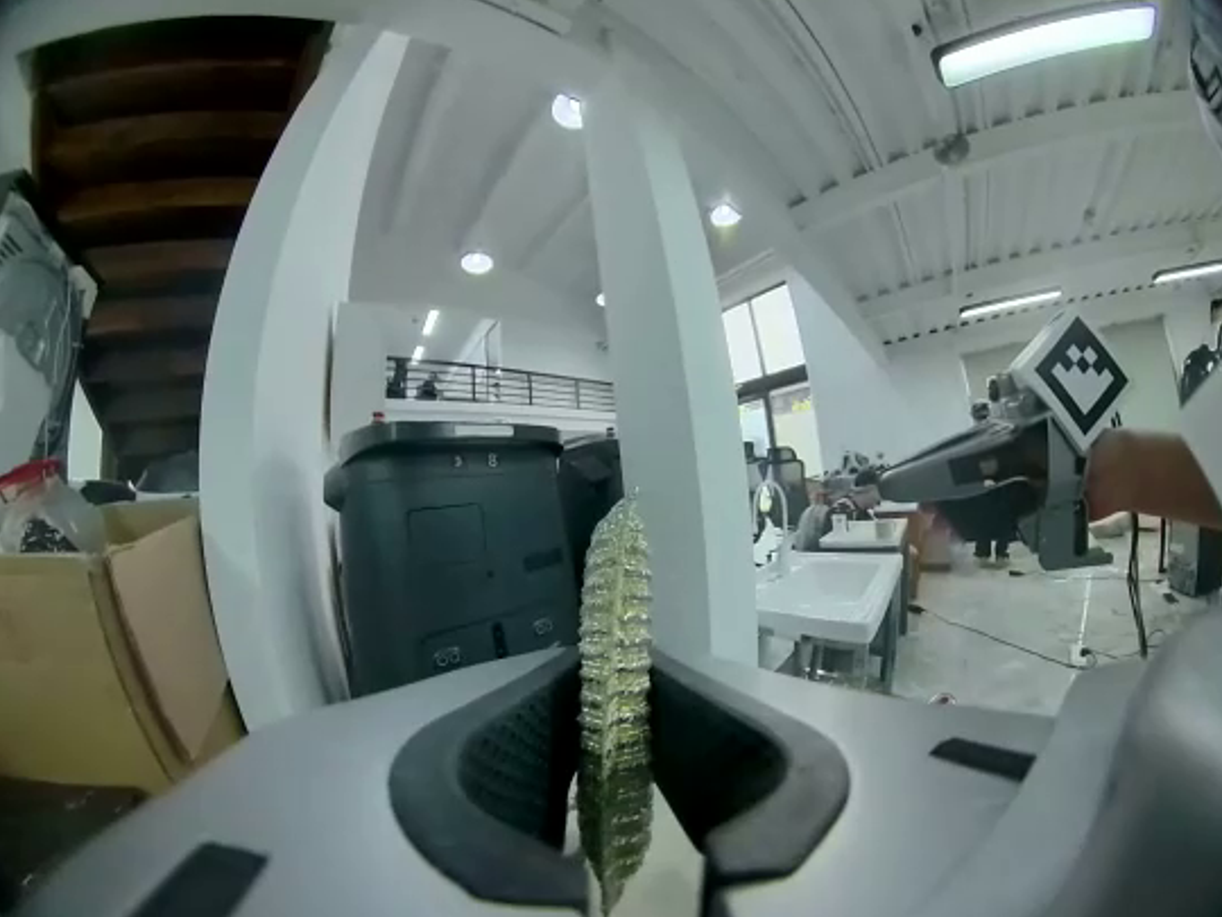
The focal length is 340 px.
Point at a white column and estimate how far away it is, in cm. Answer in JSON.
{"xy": [680, 433], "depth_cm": 74.5}
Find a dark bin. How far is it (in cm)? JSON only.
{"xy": [453, 533], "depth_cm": 68.8}
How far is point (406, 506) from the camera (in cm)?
63.7
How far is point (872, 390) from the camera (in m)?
4.16
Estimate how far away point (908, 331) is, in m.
3.64
